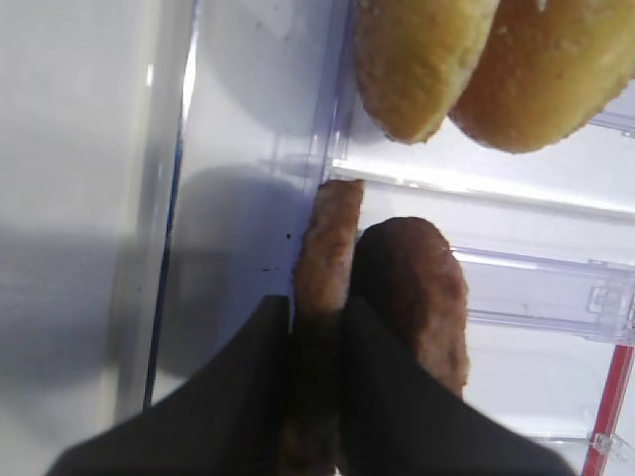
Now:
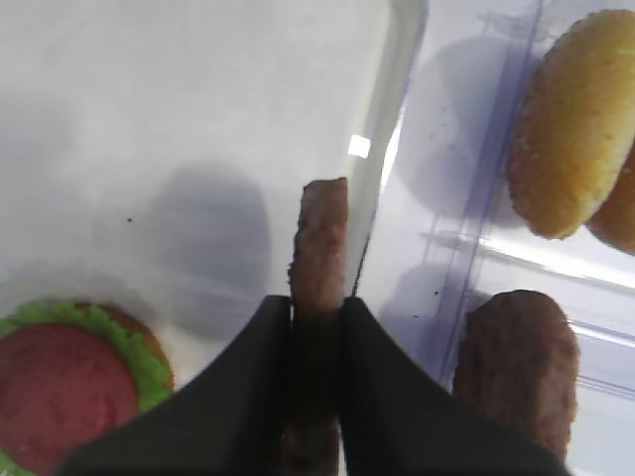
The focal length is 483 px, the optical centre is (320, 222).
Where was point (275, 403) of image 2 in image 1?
on the gripper
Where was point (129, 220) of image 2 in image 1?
out of view
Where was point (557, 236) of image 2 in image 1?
[418, 137]
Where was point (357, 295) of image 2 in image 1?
[187, 253]
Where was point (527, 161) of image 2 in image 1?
[368, 26]
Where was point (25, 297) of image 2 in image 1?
out of view
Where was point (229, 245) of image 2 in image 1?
out of view
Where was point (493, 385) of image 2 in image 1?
hidden
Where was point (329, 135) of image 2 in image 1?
[107, 30]
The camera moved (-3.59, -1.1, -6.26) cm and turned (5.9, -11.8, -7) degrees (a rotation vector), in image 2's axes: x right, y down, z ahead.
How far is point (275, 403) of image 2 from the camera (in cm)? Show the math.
In image 1: it moves with the camera, so can't triangulate
Depth ~ 9.1 cm
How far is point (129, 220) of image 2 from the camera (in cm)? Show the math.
In image 1: out of view, so can't triangulate
Depth ~ 26.6 cm
